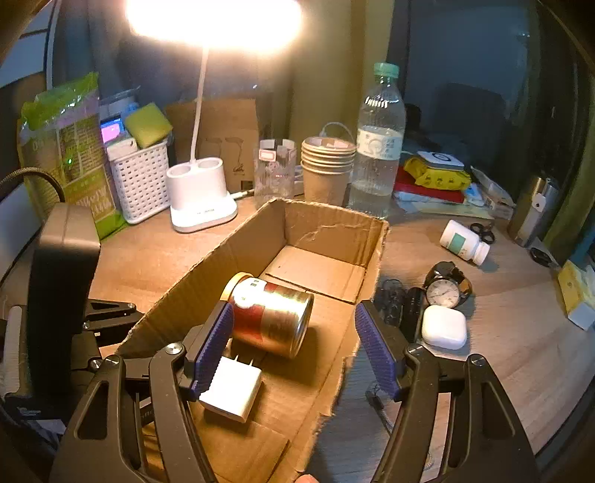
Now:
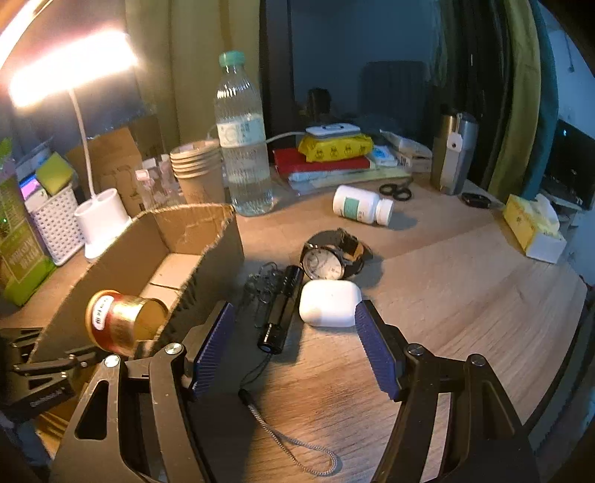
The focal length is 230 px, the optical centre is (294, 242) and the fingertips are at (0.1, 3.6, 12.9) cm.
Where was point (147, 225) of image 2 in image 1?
[275, 212]
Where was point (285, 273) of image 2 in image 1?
[409, 293]
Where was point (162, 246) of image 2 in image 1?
[282, 236]
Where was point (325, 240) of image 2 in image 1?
[442, 270]
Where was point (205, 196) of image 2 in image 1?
[330, 196]
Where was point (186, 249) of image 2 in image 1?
[309, 246]
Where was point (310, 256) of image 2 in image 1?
[436, 284]
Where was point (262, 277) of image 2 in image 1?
[388, 292]
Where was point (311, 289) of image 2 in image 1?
[434, 313]
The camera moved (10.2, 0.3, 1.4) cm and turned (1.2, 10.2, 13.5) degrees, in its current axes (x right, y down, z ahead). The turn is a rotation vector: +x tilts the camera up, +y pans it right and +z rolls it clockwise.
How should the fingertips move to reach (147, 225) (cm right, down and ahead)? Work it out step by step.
Same point in image 1: (275, 212)
Lens distortion: too large to triangulate
Estimated depth: about 22.8 cm
Right of the camera: about -17.1 cm
Down from the camera: about -2.1 cm
From the fingertips = (right, down, depth) - fingertips = (-17.1, -2.1, 22.8) - (0.1, 3.6, 12.9) = (-17.2, -5.7, 9.9) cm
Would closing now pinch that exact spot? no
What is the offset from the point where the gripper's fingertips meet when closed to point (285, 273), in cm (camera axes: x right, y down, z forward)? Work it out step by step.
Same point in image 1: (409, 293)
Lens distortion: too large to triangulate
Estimated depth: about 21.8 cm
Right of the camera = (x - centre x) * depth / focal length = (285 - 294) * 21.8 / 230 = -0.9 cm
Down from the camera = (y - centre y) * depth / focal length = (273 - 242) * 21.8 / 230 = 2.9 cm
From the fingertips = (right, down, depth) - fingertips = (-0.9, 2.9, 21.8) - (0.1, 3.6, 12.9) = (-1.0, -0.7, 8.9) cm
Would closing now pinch that exact spot? no
